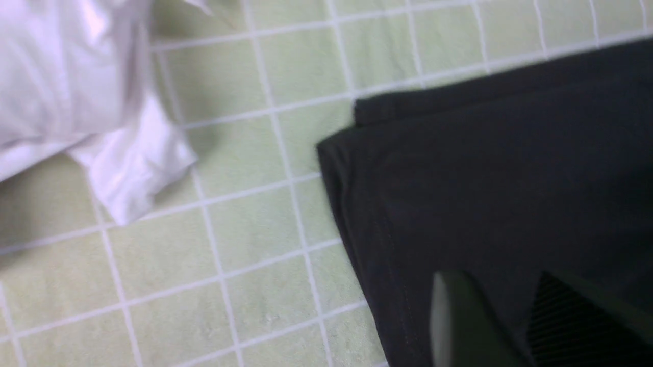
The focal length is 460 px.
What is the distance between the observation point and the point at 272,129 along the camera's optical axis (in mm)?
243

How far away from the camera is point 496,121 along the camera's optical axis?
0.282 metres

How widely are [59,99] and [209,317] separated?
128mm

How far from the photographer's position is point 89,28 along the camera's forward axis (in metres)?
0.160

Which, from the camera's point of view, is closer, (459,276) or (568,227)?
(459,276)

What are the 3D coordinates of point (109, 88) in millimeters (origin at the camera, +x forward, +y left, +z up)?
(172, 81, 37)

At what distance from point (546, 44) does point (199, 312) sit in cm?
26.7

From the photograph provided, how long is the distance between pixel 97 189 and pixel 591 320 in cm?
18.8

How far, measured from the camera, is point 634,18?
325 millimetres

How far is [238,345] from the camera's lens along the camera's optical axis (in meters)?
0.244

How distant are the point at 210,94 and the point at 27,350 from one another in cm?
14.6

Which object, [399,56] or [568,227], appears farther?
[568,227]

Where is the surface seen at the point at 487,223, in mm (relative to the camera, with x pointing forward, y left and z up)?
(280, -97, -21)

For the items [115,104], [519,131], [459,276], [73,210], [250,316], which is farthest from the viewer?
[519,131]

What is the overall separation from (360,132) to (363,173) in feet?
0.074

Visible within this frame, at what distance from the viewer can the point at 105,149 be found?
19.5cm

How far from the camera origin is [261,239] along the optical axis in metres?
0.245

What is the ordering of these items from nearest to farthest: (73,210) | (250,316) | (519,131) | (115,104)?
(115,104)
(73,210)
(250,316)
(519,131)

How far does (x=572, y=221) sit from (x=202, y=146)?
24.0cm

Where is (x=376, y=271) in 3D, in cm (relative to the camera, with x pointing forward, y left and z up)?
(26.5, -2.8, -4.8)

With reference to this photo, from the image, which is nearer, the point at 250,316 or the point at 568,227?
the point at 250,316

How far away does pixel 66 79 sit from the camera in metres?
0.160

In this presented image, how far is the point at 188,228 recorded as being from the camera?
9.12 inches
